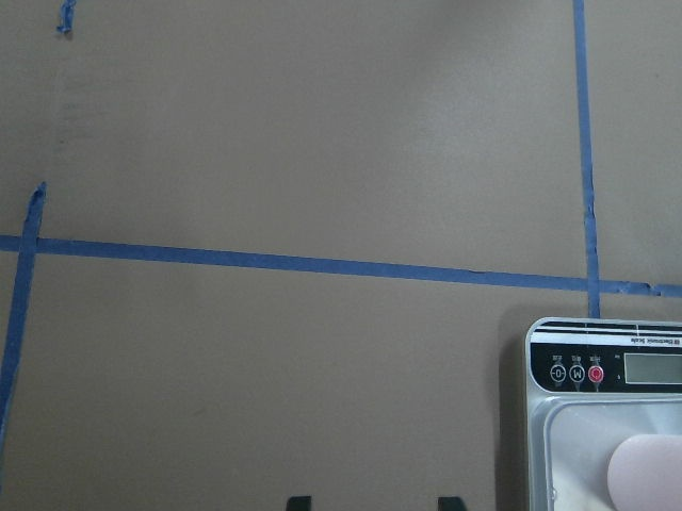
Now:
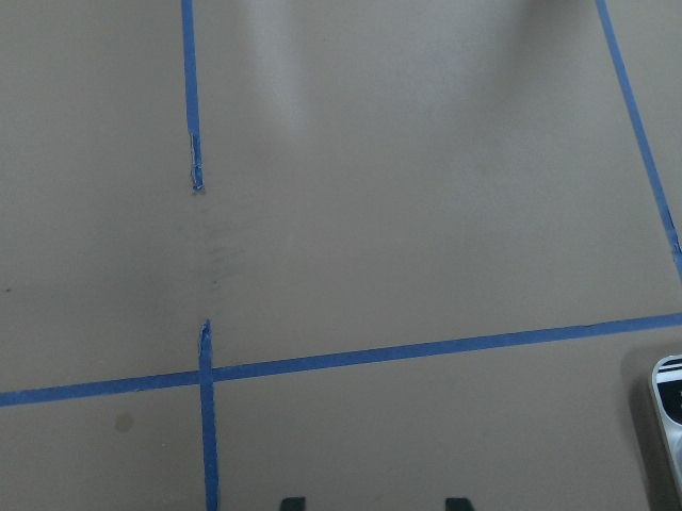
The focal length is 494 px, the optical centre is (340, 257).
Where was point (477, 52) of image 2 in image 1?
out of view
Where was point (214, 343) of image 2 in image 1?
[46, 210]
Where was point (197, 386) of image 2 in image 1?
[16, 254]
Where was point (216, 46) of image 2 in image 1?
out of view
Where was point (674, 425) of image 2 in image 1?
[537, 388]
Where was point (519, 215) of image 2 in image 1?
[430, 140]
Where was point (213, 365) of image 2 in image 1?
[40, 234]
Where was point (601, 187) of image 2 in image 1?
[526, 130]
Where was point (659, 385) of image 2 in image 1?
[531, 345]
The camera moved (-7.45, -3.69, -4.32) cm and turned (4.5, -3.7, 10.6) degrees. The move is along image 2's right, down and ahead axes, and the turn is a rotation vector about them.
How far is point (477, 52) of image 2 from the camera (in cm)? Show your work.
In image 1: out of view, so can't triangulate
Estimated depth ≈ 46.0 cm
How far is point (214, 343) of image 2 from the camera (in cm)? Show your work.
In image 1: (46, 210)
Lens distortion: small
Without the rotation = (46, 210) rotated by (-4.5, 3.7, -10.6) degrees = (88, 300)
Disparity in x = 88 - 214 = -126 px
Pixels from centre = 88 - 340 = -252 px
Depth = (focal length × move right - pixels from centre × move ahead) / disparity = (494 × (-7.45) - (-252) × (-4.32)) / (-126) = (-3680.3 - 1088.64) / (-126) = -4768.94 / (-126) = 37.8 cm
